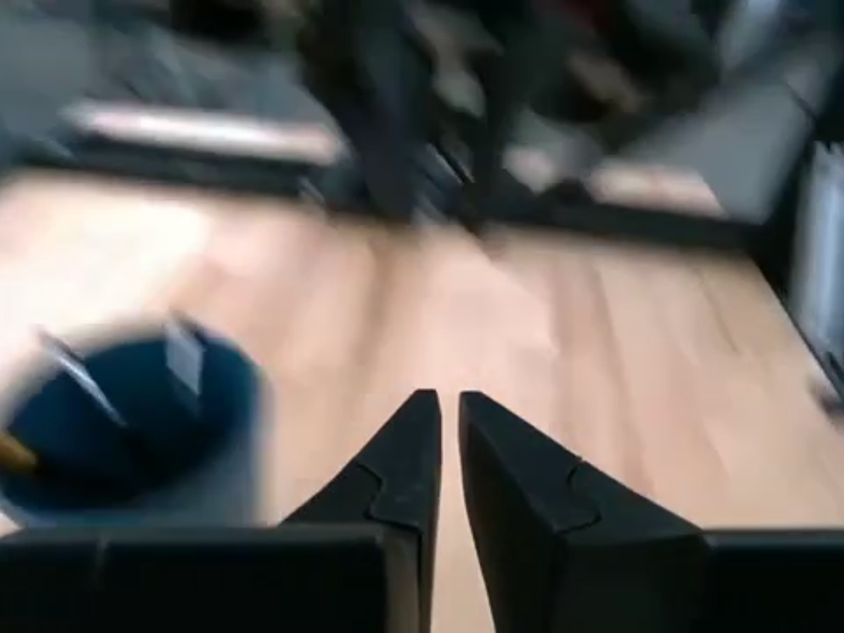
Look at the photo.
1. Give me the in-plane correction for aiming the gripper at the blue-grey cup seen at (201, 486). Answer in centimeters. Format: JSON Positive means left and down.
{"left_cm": 7.4, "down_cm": 5.6}
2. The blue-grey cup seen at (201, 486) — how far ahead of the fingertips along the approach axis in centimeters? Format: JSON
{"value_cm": 5.6}
